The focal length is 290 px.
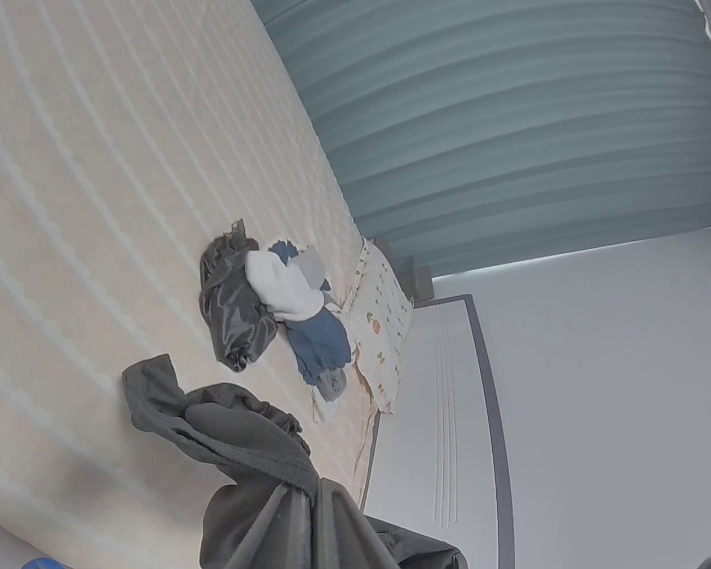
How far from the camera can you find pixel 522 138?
1390 millimetres

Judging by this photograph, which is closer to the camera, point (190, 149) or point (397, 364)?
point (190, 149)

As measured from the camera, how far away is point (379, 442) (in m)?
0.921

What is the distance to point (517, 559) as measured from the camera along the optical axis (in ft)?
1.580

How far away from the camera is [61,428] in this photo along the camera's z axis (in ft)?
0.592

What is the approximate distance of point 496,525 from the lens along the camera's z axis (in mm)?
572

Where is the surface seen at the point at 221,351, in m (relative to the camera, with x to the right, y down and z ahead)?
(-0.208, 0.101, 0.418)

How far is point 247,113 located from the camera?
28.03 inches

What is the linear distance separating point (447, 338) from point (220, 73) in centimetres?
126.4

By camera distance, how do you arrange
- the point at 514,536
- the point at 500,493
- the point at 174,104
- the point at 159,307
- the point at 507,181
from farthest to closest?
the point at 507,181 → the point at 500,493 → the point at 514,536 → the point at 174,104 → the point at 159,307

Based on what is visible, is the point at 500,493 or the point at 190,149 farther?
the point at 500,493

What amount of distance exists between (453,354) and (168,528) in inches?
45.05

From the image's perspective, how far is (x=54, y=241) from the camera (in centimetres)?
22.6

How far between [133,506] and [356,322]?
0.764 metres

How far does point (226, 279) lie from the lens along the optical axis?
453 millimetres

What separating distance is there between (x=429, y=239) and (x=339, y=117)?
0.861m

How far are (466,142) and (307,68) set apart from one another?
896 mm

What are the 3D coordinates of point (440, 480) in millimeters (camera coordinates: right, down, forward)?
(269, 561, 737)

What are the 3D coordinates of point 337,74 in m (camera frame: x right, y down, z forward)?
(-0.059, -1.092, 1.380)

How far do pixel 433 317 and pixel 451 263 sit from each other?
52.6 cm

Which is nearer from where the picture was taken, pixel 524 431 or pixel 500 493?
pixel 500 493

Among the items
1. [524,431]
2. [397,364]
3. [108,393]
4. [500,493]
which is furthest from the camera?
[397,364]

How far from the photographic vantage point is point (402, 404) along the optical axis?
1.042m
